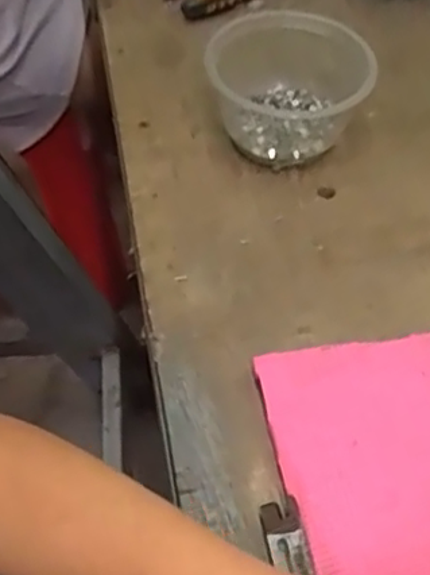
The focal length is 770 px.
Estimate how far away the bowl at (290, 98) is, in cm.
55.6
